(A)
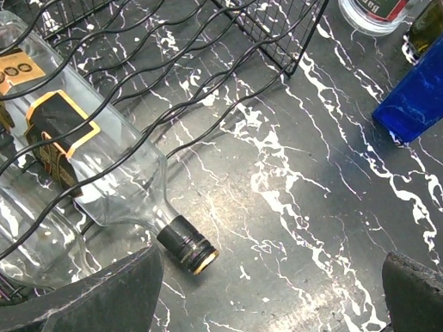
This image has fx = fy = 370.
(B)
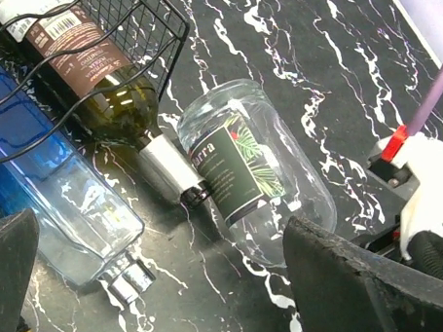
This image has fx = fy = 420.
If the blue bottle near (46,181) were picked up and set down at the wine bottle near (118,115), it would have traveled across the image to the right.
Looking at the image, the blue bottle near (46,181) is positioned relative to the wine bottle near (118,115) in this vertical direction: down.
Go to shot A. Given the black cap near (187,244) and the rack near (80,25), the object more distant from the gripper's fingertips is the rack.
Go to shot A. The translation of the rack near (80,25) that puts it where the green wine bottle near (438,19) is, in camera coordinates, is 41.2 cm right, 3.7 cm up and 5.8 cm forward.
